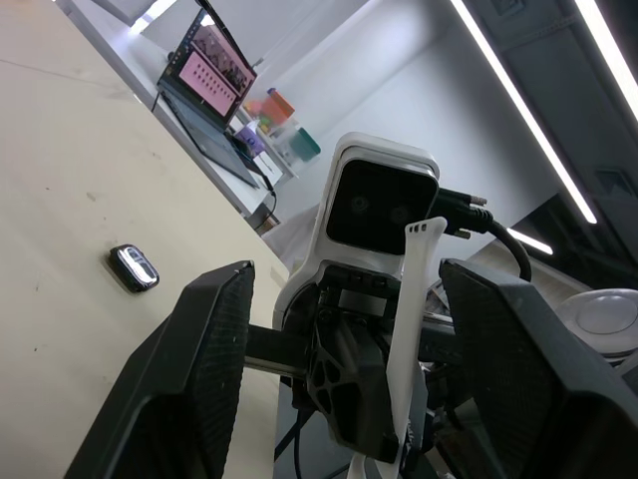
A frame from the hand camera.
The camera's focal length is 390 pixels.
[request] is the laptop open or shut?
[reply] the laptop is open with its screen on.
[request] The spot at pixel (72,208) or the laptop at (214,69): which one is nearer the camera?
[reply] the spot at pixel (72,208)
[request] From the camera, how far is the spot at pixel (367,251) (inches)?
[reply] about 6.7 in
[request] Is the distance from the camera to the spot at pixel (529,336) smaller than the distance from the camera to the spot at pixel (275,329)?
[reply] yes
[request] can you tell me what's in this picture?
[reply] a tilted view from a gripper with dark jaws and a white-framed camera unit, over a pale table with a small black and silver object on it, and a laptop on a desk behind.
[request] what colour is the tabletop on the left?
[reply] pale beige
